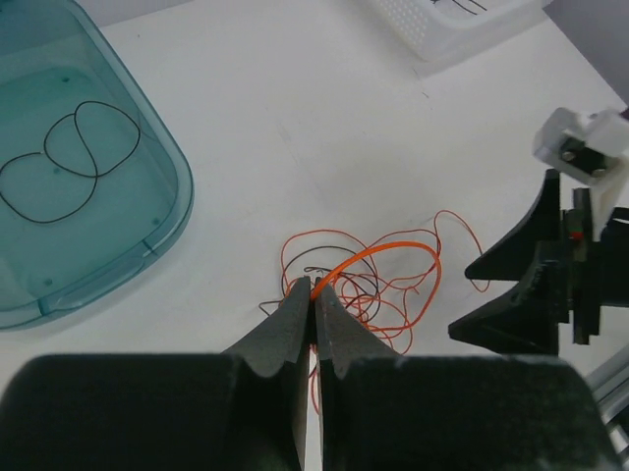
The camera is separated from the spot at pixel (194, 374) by 3 centimetres.
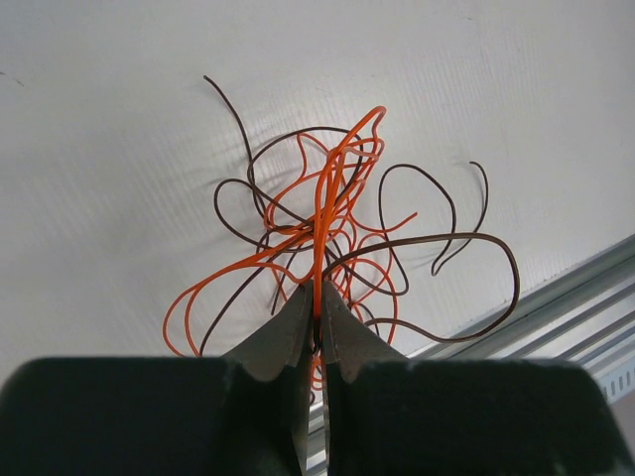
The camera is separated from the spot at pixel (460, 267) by 31 centimetres.
